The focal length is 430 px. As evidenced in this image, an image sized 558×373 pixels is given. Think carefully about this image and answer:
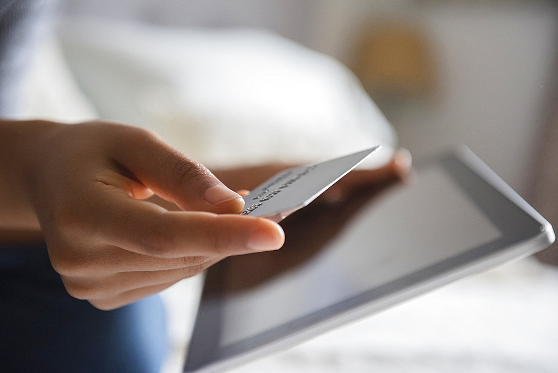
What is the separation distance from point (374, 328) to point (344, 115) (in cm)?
85

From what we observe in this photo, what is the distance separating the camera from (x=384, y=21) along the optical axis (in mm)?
2334

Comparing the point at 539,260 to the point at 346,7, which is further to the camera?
the point at 346,7

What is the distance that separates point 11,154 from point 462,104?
228cm

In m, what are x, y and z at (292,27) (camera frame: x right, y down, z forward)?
(0.07, -0.86, 2.31)

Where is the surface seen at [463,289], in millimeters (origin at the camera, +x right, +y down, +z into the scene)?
(343, 191, 793)

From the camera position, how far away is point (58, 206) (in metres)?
0.21

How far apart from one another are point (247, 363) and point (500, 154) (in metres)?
2.16

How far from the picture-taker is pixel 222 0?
6.62 ft

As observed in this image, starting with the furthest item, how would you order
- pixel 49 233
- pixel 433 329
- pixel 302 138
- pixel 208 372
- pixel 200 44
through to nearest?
pixel 200 44
pixel 302 138
pixel 433 329
pixel 208 372
pixel 49 233

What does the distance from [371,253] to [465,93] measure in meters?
2.09

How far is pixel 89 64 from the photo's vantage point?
1222 mm

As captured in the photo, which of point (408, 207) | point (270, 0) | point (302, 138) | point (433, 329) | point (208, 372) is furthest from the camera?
point (270, 0)

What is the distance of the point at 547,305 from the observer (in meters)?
0.72

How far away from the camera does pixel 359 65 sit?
2396 mm

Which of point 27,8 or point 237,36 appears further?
point 237,36

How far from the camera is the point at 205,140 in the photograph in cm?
103

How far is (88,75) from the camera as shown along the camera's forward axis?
1220 mm

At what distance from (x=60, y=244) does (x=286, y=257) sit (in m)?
0.25

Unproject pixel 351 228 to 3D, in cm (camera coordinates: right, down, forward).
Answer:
(8, 5, 46)

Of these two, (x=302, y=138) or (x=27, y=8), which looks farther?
(x=302, y=138)

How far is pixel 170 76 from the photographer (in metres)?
1.15

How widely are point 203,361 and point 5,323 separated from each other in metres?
0.15
